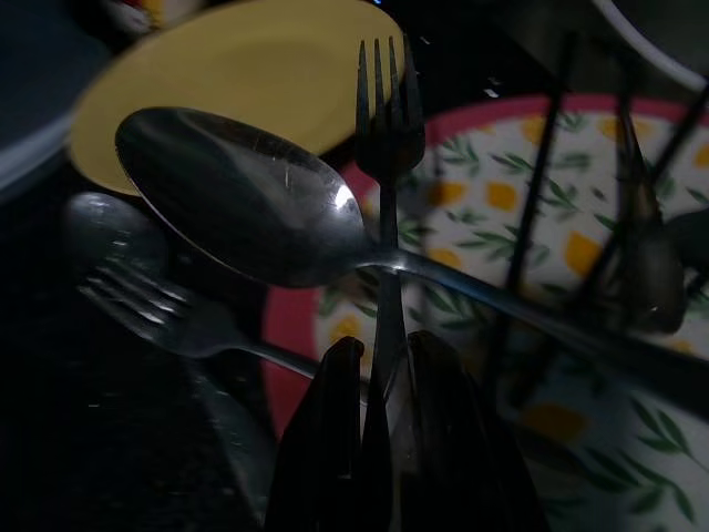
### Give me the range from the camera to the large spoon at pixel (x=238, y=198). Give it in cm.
12.9 centimetres

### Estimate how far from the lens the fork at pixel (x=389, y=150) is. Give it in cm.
15.4 centimetres

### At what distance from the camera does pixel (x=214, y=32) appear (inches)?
12.4 inches

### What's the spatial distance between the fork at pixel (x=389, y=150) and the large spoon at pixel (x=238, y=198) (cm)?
5.6 centimetres

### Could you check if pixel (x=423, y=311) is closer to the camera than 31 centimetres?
yes

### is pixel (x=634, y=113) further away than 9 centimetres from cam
yes

